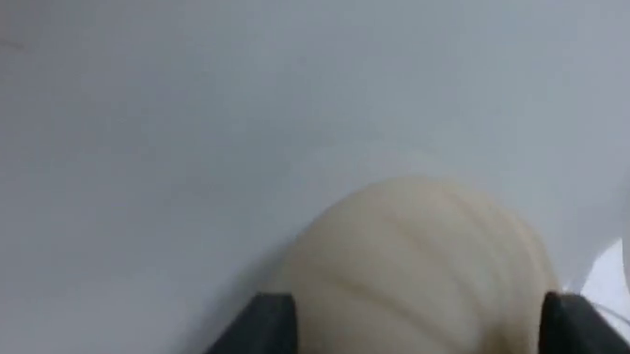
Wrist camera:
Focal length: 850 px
| the cream-white bun at pixel 418,274 camera range | 13.2cm |
| the white plate at pixel 251,22 camera depth | 14.2cm |
| pixel 534,65 depth | 15.3cm |
